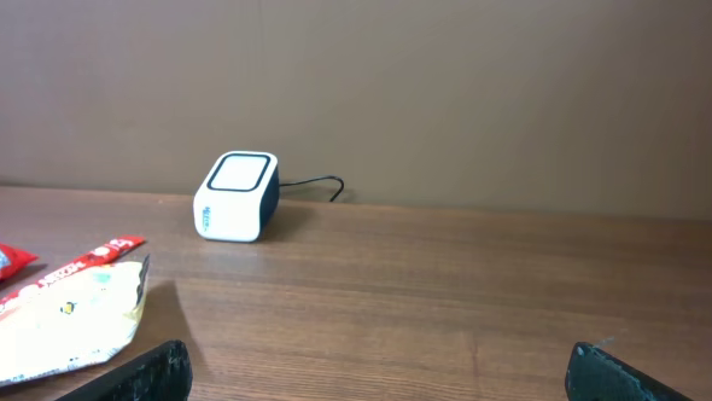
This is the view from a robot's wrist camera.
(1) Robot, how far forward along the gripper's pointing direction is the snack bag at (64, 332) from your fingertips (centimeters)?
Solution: Depth-wise, along the approach, the snack bag at (64, 332) lies in front of the fingers by 16.9 cm.
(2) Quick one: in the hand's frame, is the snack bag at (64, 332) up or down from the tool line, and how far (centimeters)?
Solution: The up/down move of the end effector in its own frame that lines it up with the snack bag at (64, 332) is 14.1 cm down.
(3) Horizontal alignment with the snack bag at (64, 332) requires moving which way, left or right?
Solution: To reach the snack bag at (64, 332), the hand has to go left.
